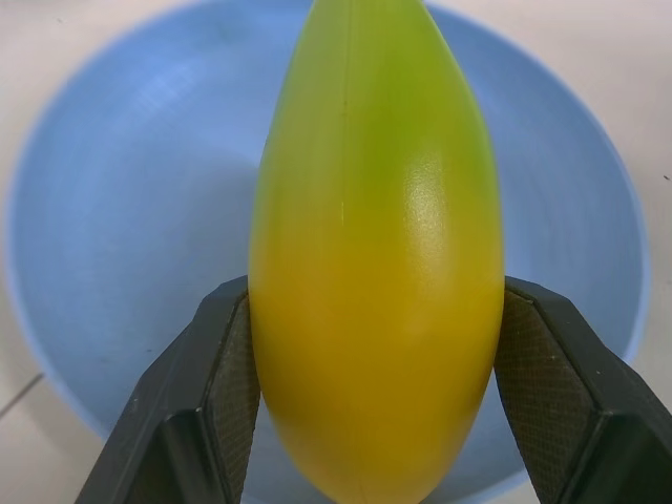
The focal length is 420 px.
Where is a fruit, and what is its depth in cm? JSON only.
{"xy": [376, 263], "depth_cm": 6.7}
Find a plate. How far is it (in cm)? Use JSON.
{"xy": [131, 202], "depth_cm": 14.2}
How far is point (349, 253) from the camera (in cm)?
6.7
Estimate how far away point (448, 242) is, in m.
0.07
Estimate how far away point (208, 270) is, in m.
0.13
